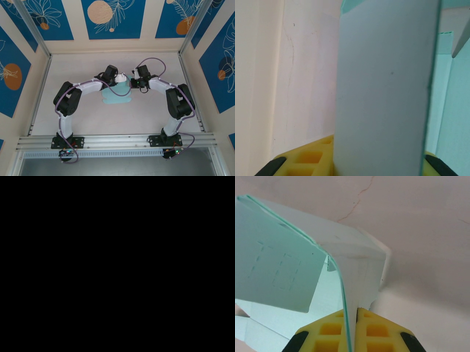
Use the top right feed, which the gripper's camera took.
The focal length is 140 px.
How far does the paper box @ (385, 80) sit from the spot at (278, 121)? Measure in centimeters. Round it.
35cm
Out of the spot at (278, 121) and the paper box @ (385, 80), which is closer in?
the paper box @ (385, 80)
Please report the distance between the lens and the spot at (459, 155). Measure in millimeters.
116mm
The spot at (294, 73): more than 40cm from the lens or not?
nope
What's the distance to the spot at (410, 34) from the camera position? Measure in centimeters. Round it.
5cm
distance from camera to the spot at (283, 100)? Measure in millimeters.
318mm
